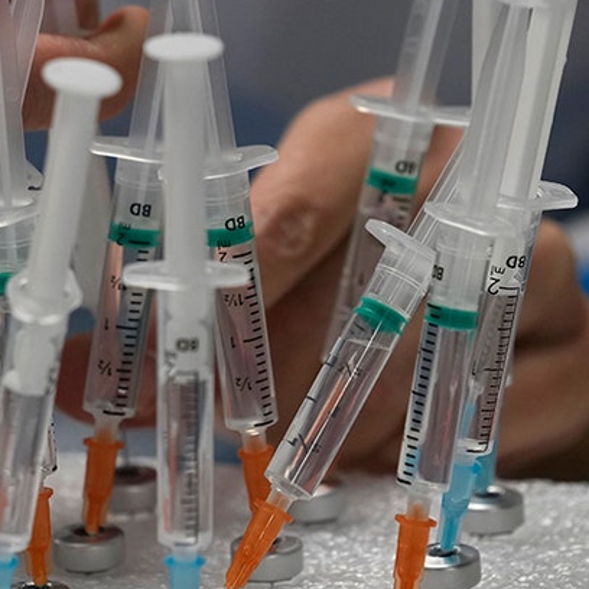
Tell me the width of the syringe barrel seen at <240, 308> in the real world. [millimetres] Around 9 mm.
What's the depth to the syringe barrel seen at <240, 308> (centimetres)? Around 50.5 cm.
